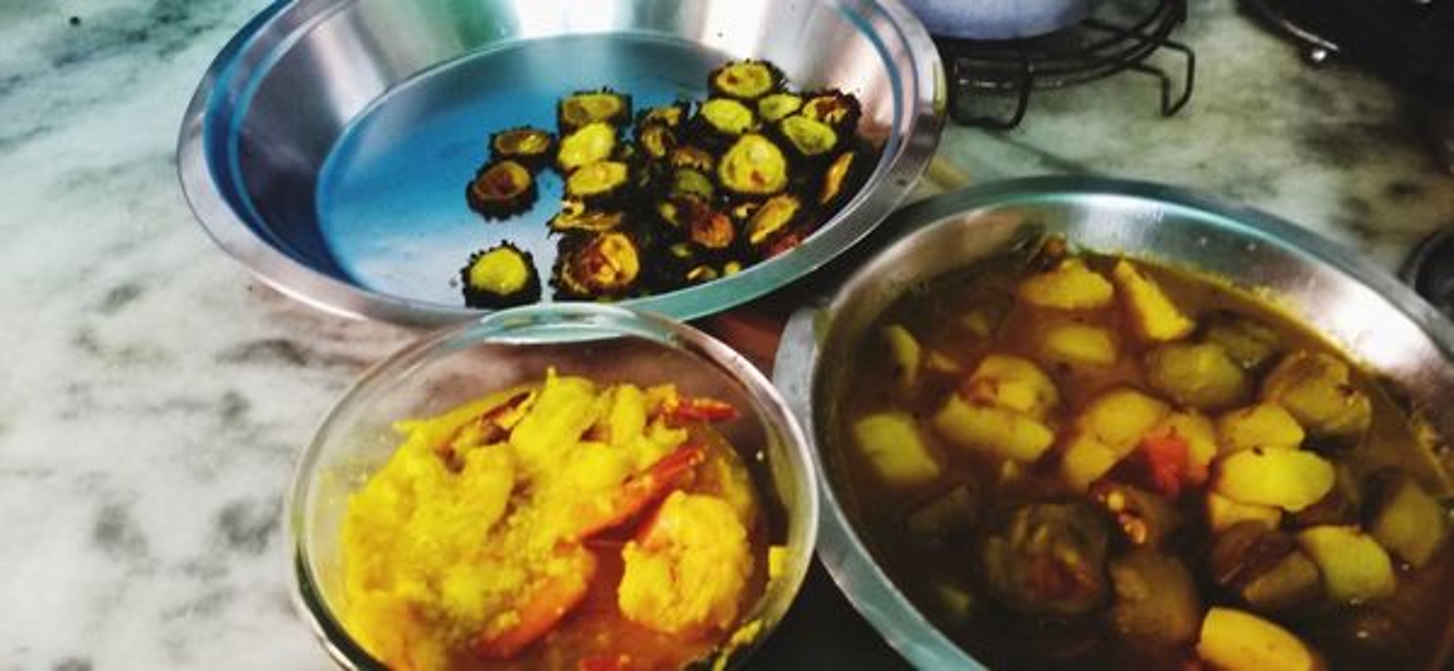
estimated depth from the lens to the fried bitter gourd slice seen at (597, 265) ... 53 centimetres
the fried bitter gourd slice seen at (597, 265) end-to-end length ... 3 centimetres
